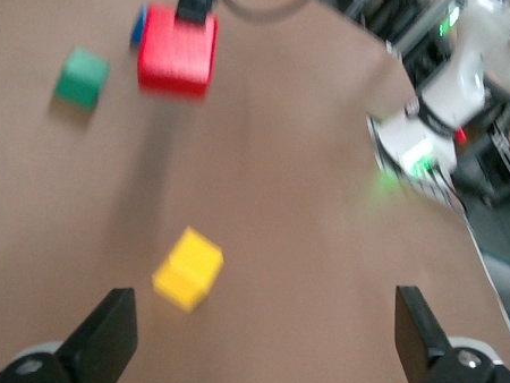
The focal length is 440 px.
> how far r the fingers from the red block at x=176, y=56
Options: 28.5 cm | 13.7 cm
28.5 cm
